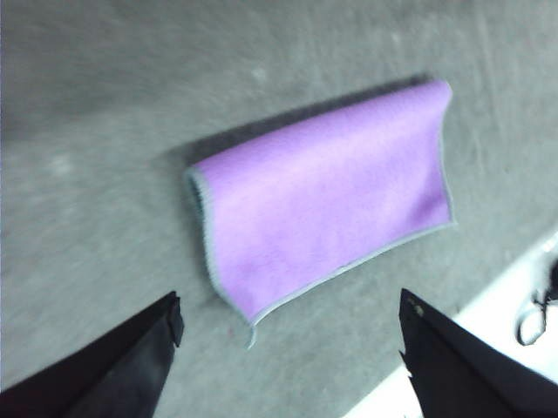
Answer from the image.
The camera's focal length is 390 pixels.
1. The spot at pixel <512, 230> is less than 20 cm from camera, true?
no
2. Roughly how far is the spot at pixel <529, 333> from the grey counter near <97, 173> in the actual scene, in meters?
0.57 m
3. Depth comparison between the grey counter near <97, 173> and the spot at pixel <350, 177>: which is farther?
the spot at pixel <350, 177>
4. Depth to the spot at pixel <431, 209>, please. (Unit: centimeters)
37 cm
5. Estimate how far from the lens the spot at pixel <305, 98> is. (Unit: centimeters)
27 cm
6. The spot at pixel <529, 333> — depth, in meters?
0.54 m
